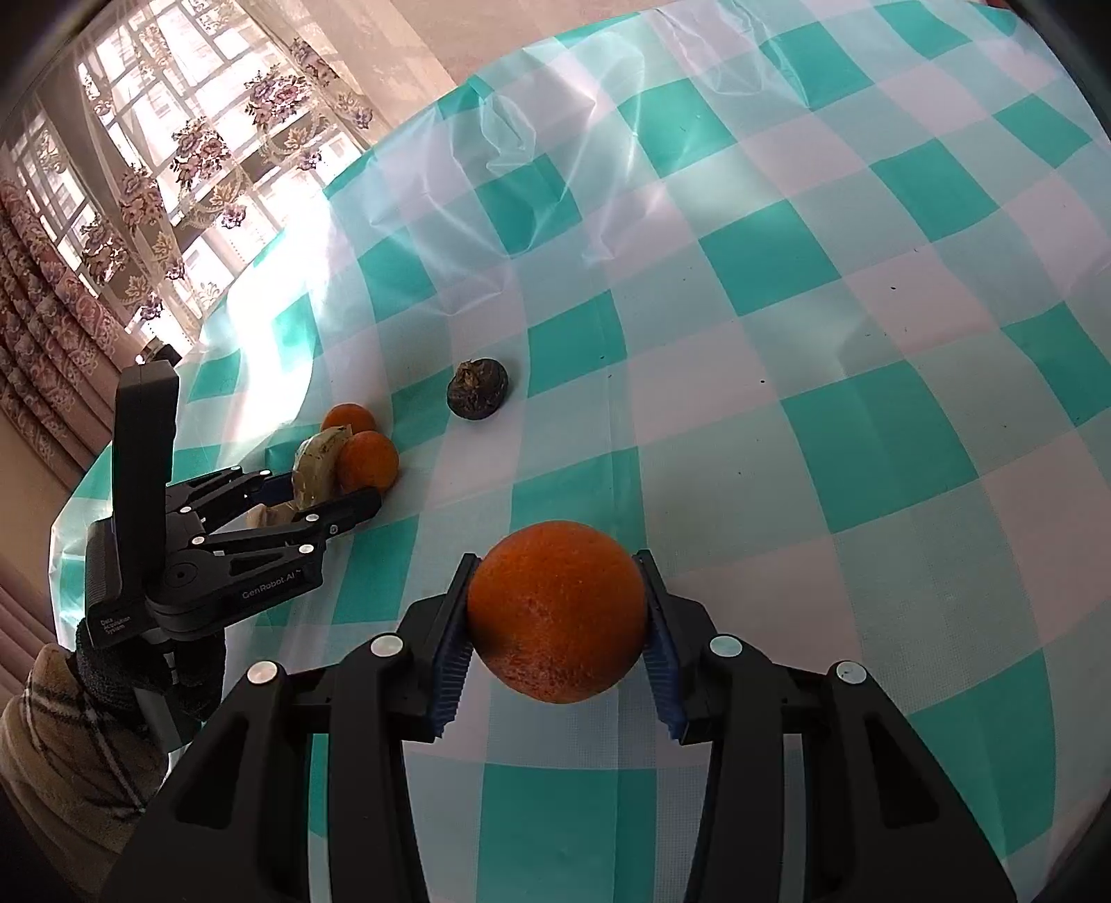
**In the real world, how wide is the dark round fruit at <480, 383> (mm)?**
30 mm

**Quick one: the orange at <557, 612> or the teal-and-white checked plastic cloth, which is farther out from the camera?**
the teal-and-white checked plastic cloth

